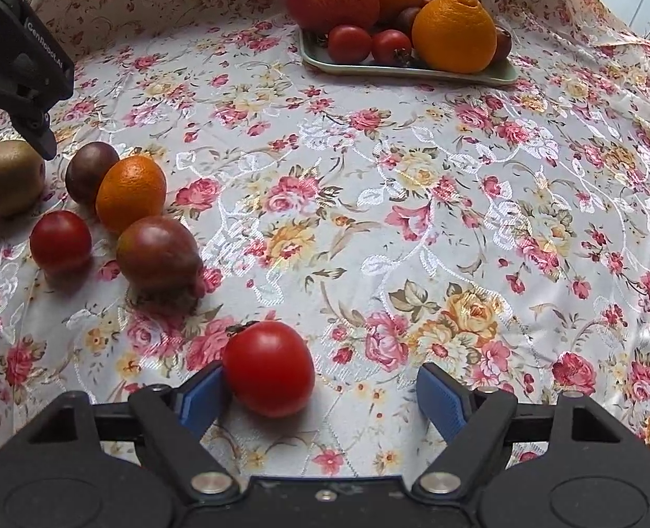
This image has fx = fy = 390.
Tell me which of the spot at (461, 463) and the fruit plate at (401, 69) sits nearer to the lens.
Answer:
It looks like the spot at (461, 463) is nearer.
Between the tomato at (269, 366) and the fruit plate at (401, 69), what's the distance? Give it in cm.
Answer:
Roughly 23.0 centimetres in a straight line.
Say which is nearer to the lens: the tomato at (269, 366) or the spot at (102, 200).
Answer:
The nearer one is the tomato at (269, 366).
Which is at less depth: the spot at (634, 156) or the spot at (511, 267)?
Answer:
the spot at (511, 267)
Okay, the spot at (389, 11) versus the spot at (85, 322): which one's closer to the camera?
Answer:
The closer one is the spot at (85, 322).
How much distance separates the camera from the spot at (389, 333)? Give it in cm.
Answer:
Maybe 16.0 centimetres.
